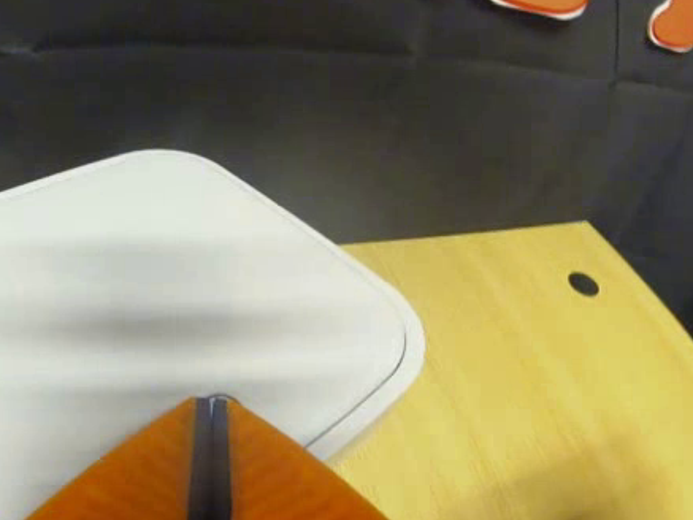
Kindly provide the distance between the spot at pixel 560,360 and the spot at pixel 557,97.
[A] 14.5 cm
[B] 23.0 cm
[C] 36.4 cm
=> [C] 36.4 cm
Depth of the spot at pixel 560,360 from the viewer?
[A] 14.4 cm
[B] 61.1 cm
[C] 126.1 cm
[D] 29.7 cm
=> [B] 61.1 cm
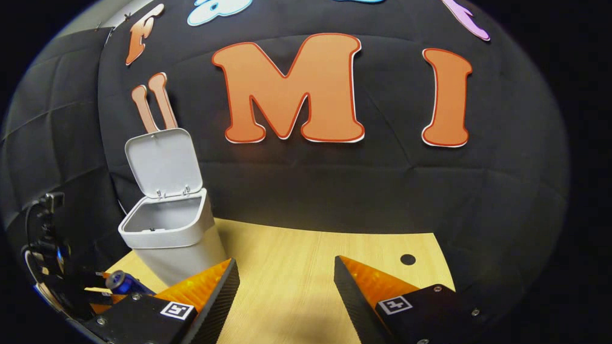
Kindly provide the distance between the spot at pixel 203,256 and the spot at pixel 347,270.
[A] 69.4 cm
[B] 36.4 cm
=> [B] 36.4 cm
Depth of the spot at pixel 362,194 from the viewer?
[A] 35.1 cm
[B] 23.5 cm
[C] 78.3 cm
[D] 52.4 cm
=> [D] 52.4 cm
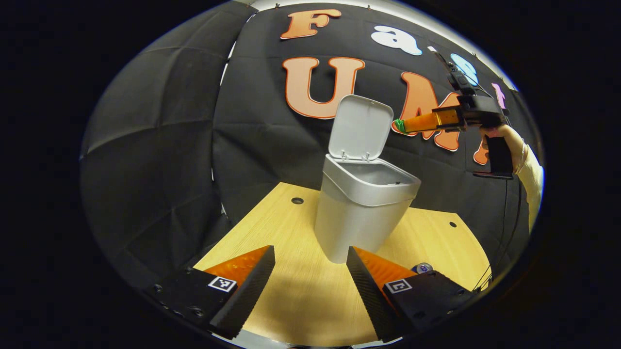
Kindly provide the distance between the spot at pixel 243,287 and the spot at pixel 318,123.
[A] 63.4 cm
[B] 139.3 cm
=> [A] 63.4 cm
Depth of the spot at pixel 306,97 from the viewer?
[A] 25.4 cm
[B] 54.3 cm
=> [B] 54.3 cm
